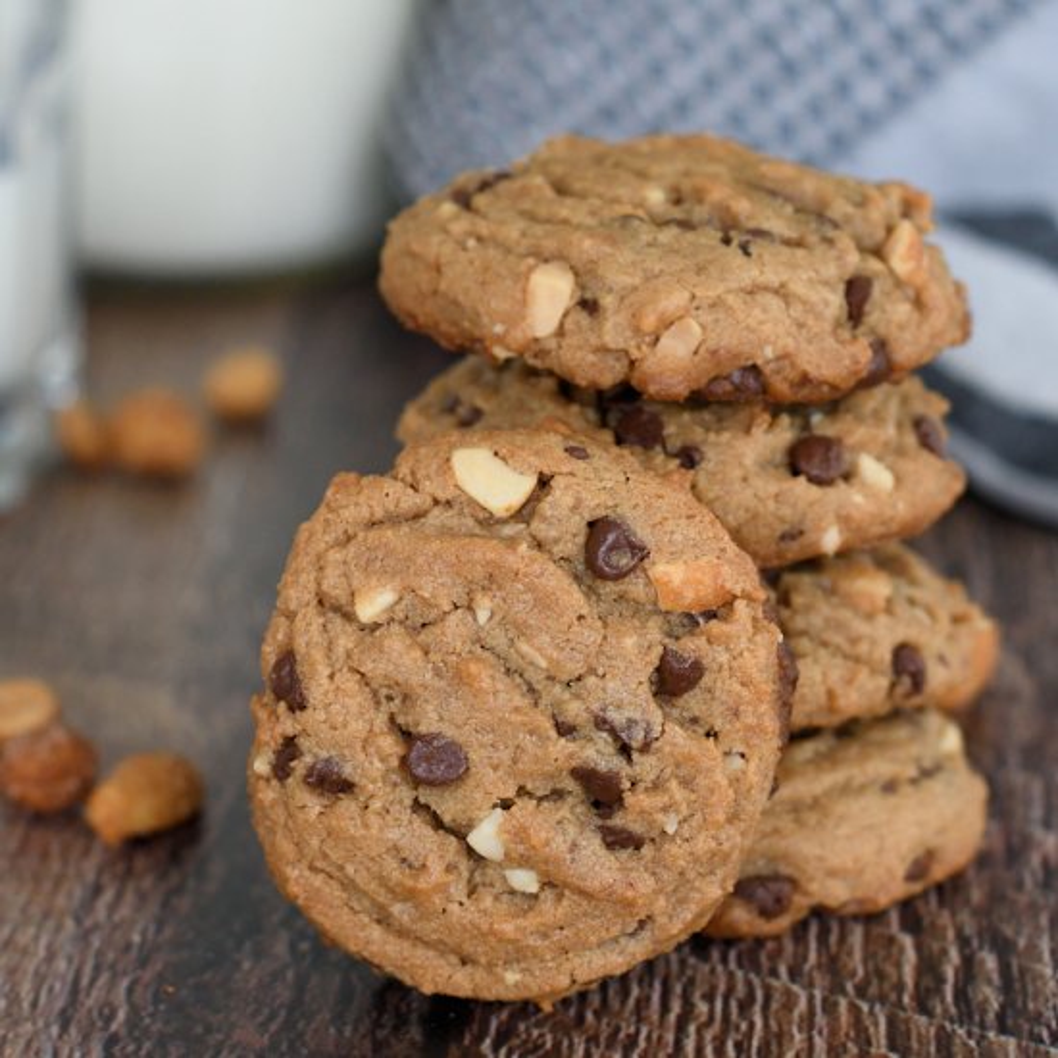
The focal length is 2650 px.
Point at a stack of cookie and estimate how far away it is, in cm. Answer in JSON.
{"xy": [631, 581], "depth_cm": 32.2}
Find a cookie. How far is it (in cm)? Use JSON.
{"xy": [676, 270], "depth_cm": 32.6}
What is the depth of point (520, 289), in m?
0.328
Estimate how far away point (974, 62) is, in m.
0.473
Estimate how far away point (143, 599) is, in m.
0.441
